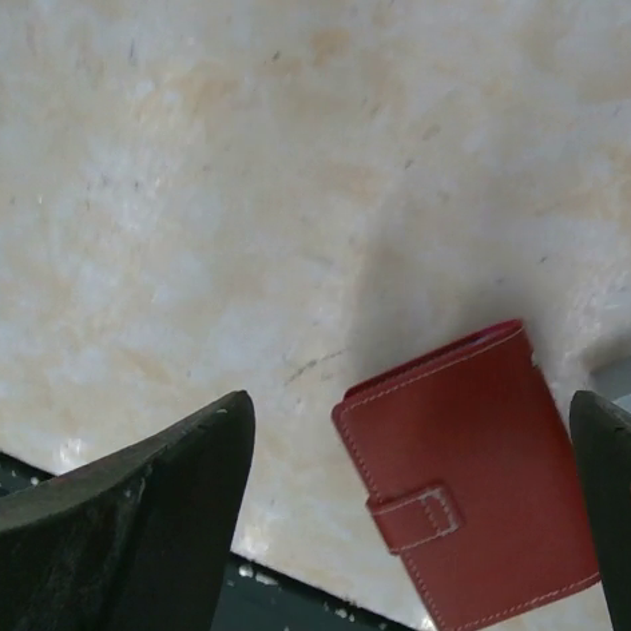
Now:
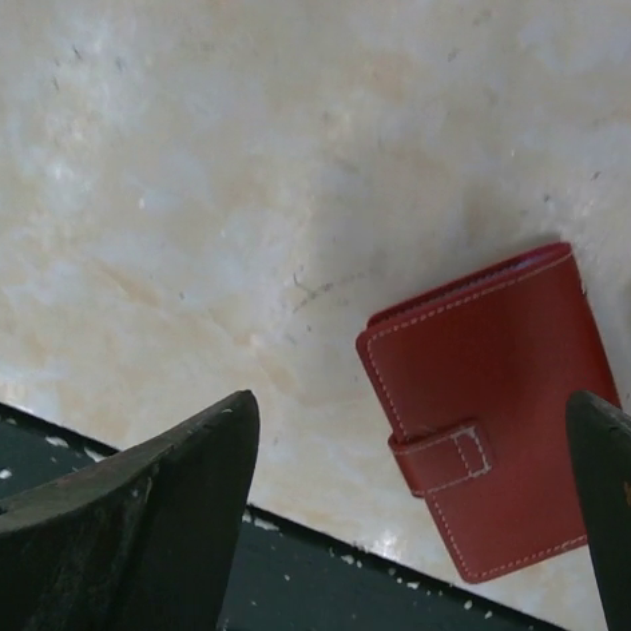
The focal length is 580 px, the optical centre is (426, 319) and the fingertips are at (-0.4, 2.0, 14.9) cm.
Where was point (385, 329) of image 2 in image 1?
[358, 401]
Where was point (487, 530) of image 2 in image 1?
[459, 585]
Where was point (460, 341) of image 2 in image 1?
[423, 411]
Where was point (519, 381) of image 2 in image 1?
[479, 446]
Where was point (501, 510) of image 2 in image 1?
[471, 566]
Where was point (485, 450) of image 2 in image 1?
[452, 510]
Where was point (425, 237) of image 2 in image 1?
[394, 318]
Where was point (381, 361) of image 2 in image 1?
[355, 430]
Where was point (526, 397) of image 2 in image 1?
[486, 461]
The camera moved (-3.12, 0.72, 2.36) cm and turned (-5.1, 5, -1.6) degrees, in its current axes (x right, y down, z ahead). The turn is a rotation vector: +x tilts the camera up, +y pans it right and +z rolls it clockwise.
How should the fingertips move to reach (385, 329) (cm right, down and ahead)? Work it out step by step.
Same point in image 1: (358, 401)
Lens distortion: small
Without the rotation = (358, 401) rotated by (5.1, -5, 1.6) degrees = (305, 347)
Parallax in x = 305 - 385 = -80 px
Pixels from centre = 305 - 426 = -121 px
Depth = (focal length × move right - pixels from centre × move ahead) / parallax = (580 × (-3.12) - (-121) × 2.36) / (-80) = (-1809.6 - (-285.56)) / (-80) = -1524.04 / (-80) = 19.1 cm
Right of the camera = (x - centre x) × depth / focal length = (385 - 426) × 19.1 / 580 = -1.4 cm
Down from the camera = (y - centre y) × depth / focal length = (329 - 319) × 19.1 / 580 = 0.3 cm
Offset = (right, down, depth) - fingertips = (-1.4, 0.3, 19.1) - (-0.4, 2.0, 14.9) = (-1.0, -1.7, 4.2) cm
Is that point where the fingertips would close? no
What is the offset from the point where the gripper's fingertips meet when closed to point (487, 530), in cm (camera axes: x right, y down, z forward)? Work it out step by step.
Same point in image 1: (459, 585)
Lens distortion: small
Without the rotation = (459, 585) rotated by (5.1, -5, 1.6) degrees = (402, 525)
Parallax in x = 402 - 487 = -85 px
Pixels from centre = 402 - 426 = -24 px
Depth = (focal length × move right - pixels from centre × move ahead) / parallax = (580 × (-3.12) - (-24) × 2.36) / (-85) = (-1809.6 - (-56.64)) / (-85) = -1752.96 / (-85) = 20.6 cm
Right of the camera = (x - centre x) × depth / focal length = (487 - 426) × 20.6 / 580 = 2.2 cm
Down from the camera = (y - centre y) × depth / focal length = (530 - 319) × 20.6 / 580 = 7.5 cm
Offset = (right, down, depth) - fingertips = (2.2, 7.5, 20.6) - (-0.4, 2.0, 14.9) = (2.6, 5.5, 5.7) cm
Is that point where the fingertips would close? no
